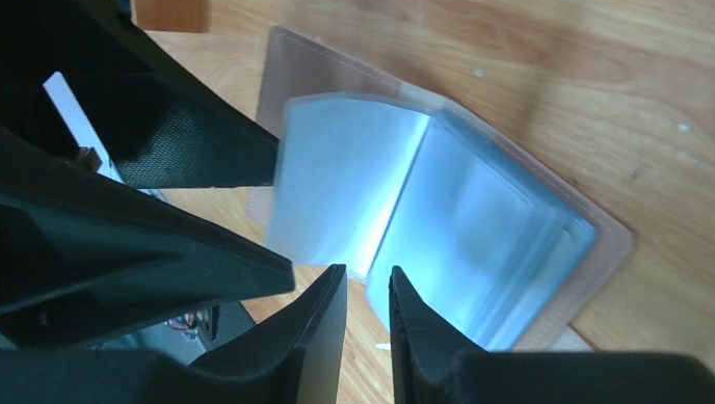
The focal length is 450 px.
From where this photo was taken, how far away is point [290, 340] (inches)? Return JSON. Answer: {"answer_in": 3.3}
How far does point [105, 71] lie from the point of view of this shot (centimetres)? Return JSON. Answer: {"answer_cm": 15.2}
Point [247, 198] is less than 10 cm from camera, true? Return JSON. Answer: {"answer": false}
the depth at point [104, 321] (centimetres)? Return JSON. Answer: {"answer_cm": 14.0}
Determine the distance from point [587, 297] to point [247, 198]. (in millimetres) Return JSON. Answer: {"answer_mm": 255}
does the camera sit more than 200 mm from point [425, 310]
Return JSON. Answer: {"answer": false}
